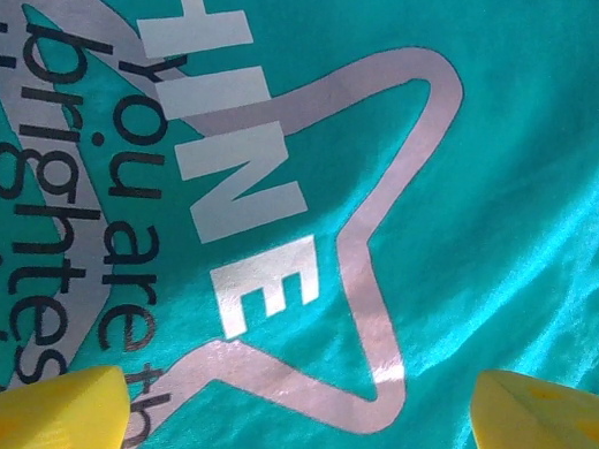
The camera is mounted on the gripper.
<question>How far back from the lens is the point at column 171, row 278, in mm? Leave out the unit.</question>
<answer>118</answer>
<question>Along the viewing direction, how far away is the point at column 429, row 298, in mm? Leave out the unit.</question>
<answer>156</answer>
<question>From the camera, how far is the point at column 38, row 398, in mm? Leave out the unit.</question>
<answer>74</answer>
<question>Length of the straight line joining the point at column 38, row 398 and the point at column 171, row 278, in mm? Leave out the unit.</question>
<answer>48</answer>
